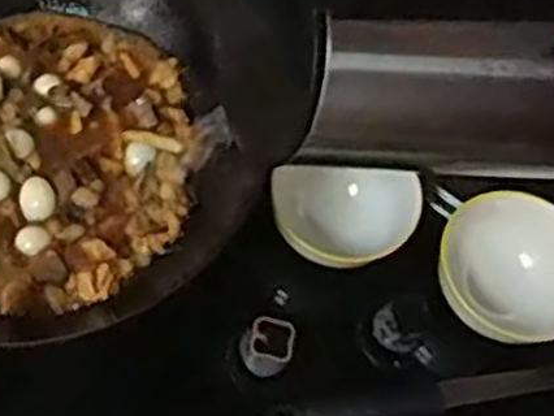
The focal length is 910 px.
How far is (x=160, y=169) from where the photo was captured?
2.164 ft

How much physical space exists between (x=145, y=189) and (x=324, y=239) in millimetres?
170

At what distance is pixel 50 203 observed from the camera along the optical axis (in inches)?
24.97

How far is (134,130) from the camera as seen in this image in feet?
2.197

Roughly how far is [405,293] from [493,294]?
69 mm

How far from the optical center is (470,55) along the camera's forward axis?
519 mm

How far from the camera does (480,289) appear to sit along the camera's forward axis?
0.750 metres

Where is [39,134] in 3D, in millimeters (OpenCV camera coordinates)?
(-175, -54, 656)

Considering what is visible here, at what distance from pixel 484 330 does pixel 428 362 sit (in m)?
0.048

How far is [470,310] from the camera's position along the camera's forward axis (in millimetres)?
730

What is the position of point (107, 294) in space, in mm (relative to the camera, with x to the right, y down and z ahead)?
(-114, 58, 606)

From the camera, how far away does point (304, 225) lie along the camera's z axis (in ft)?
2.458

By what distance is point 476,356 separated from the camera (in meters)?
0.730

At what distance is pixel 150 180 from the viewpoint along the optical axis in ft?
2.155

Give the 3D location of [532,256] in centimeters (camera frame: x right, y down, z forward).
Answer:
(19.1, 3.5, 73.8)
